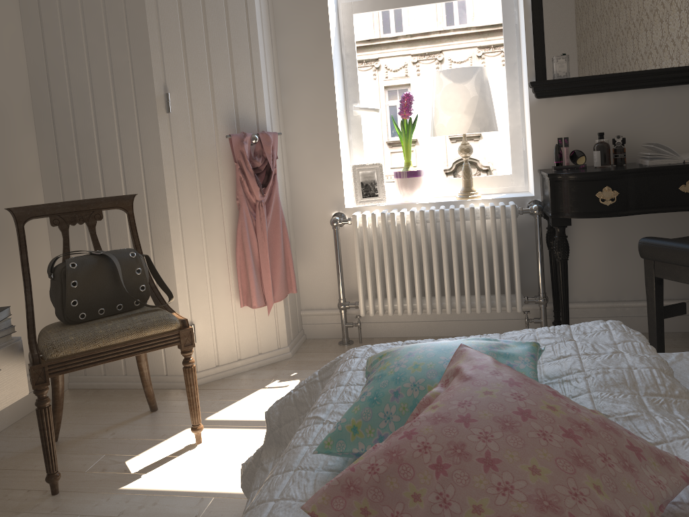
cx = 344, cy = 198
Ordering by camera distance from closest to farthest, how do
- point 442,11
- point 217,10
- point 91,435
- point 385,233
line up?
point 91,435
point 217,10
point 385,233
point 442,11

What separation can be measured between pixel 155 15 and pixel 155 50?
152mm

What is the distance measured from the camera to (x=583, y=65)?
280 centimetres

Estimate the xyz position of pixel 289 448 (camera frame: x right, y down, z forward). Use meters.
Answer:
(-0.10, 0.44, 1.06)

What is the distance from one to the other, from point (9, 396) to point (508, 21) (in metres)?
2.76

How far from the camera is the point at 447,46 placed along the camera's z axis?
3.17 metres

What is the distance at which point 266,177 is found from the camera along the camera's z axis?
2812mm

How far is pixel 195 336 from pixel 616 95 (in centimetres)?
224

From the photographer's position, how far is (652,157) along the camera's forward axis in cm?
254

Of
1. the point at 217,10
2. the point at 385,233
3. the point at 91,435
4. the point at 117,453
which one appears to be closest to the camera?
the point at 117,453

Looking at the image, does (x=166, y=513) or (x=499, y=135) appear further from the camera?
(x=499, y=135)

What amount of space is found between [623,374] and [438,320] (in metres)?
1.99

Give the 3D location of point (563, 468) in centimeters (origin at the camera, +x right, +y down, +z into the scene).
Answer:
(24, 30, 66)

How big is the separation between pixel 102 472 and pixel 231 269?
3.36 ft

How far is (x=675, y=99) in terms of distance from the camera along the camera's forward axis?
108 inches

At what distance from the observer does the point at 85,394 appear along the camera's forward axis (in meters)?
2.69

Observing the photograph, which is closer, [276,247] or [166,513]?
[166,513]

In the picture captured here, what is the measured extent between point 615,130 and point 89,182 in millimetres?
2442

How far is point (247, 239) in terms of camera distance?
2713mm

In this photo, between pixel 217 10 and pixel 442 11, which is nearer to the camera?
pixel 217 10

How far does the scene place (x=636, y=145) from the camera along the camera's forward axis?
280cm

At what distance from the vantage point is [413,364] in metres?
1.01

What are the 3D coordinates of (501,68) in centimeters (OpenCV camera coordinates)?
(83, -69, 312)
